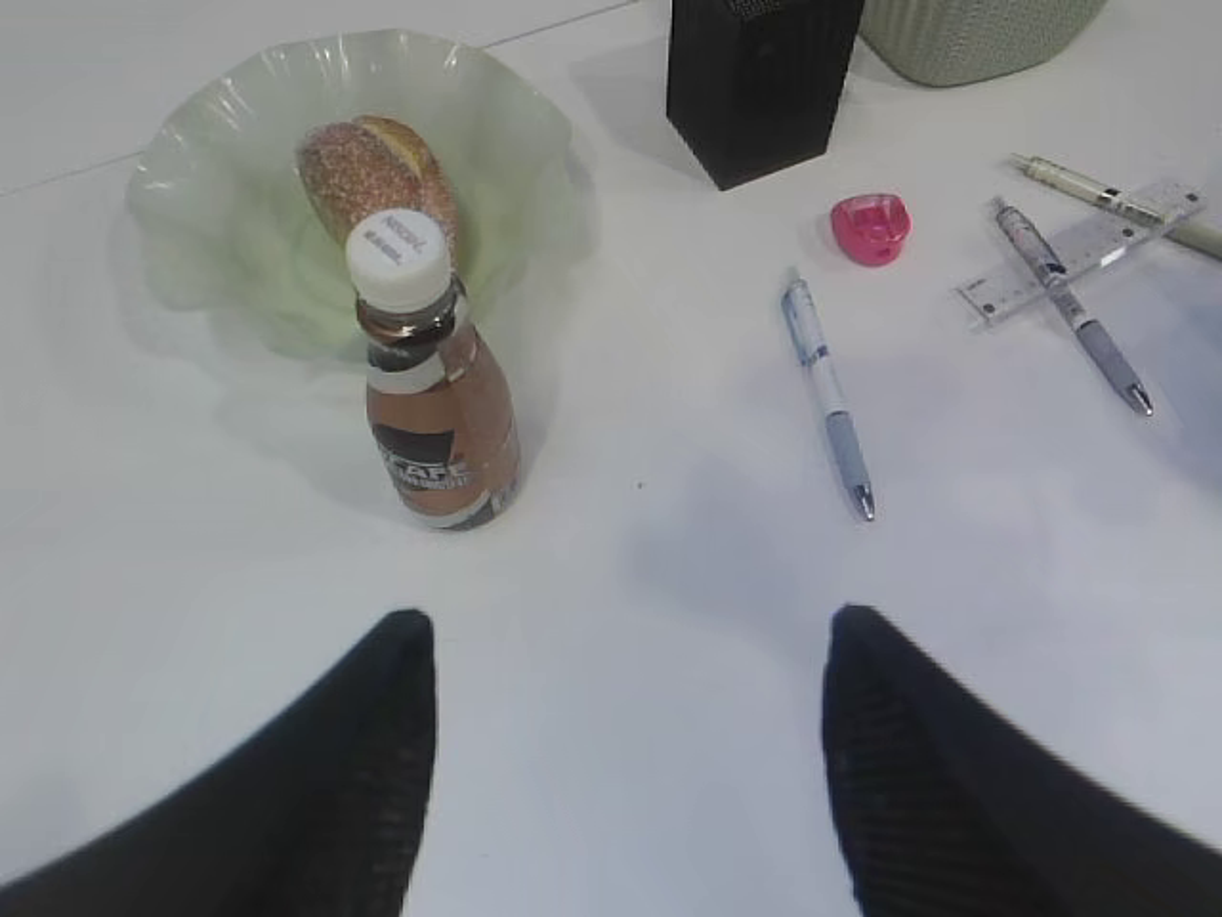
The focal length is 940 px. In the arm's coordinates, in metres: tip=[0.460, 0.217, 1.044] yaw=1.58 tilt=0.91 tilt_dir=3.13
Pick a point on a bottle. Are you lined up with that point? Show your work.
Bottle: at (440, 402)
Going straight down, the gripper lands at: (598, 884)
Error right in the image ≈ -0.062 m
Error up in the image ≈ 0.149 m
Image right, in the arm's axes = (cos(yaw), sin(yaw)) = (cos(1.58), sin(1.58)) = (-0.009, 1.000)
Image up, in the arm's axes = (-sin(yaw), cos(yaw)) = (-1.000, -0.009)
Move = error right * image right + error up * image up = -0.062 * (-0.009, 1.000) + 0.149 * (-1.000, -0.009) = (-0.148, -0.063) m
New position = tip + move = (0.460, 0.217) + (-0.148, -0.063) = (0.312, 0.154) m
Distance to move = sqrt((-0.148)^2 + (-0.063)^2) = 0.161 m
Lined up (within 0.02 m)? 0.161 >= 0.02, so no
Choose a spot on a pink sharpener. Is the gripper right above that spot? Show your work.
Pink sharpener: at (871, 224)
Going straight down, the gripper lands at: (598, 884)
Error right in the image ≈ 0.141 m
Error up in the image ≈ 0.318 m
Image right, in the arm's axes = (cos(yaw), sin(yaw)) = (cos(1.58), sin(1.58)) = (-0.009, 1.000)
Image up, in the arm's axes = (-sin(yaw), cos(yaw)) = (-1.000, -0.009)
Move = error right * image right + error up * image up = 0.141 * (-0.009, 1.000) + 0.318 * (-1.000, -0.009) = (-0.319, 0.138) m
New position = tip + move = (0.460, 0.217) + (-0.319, 0.138) = (0.141, 0.355) m
Distance to move = sqrt((-0.319)^2 + 0.138^2) = 0.348 m
Lined up (within 0.02 m)? 0.348 >= 0.02, so no
